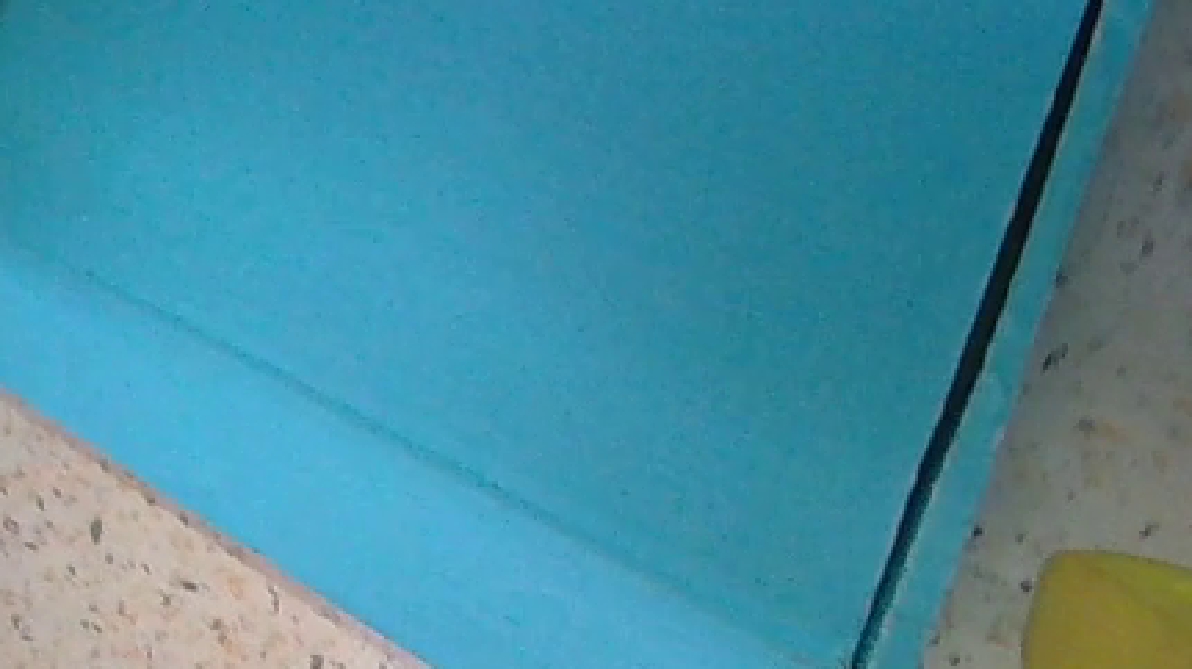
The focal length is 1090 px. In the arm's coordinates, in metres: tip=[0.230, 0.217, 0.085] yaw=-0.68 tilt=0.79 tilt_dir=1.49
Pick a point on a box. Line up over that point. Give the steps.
Box: at (576, 89)
Spot straight below the gripper: (698, 537)
Offset right in the picture: about -0.015 m
Offset up in the picture: about 0.062 m
Picture right, in the arm's axes = (cos(yaw), sin(yaw)) = (cos(-0.68), sin(-0.68)) = (0.778, -0.629)
Picture up, in the arm's axes = (-sin(yaw), cos(yaw)) = (0.629, 0.778)
Move = offset right * picture right + offset up * picture up = -0.015 * (0.778, -0.629) + 0.062 * (0.629, 0.778) = (0.027, 0.058) m
Target = tip + move = (0.230, 0.217) + (0.027, 0.058) = (0.257, 0.275) m
Length of the move = sqrt(0.027^2 + 0.058^2) = 0.064 m
Lined up before the move (within 0.02 m)? 0.064 >= 0.02, so no
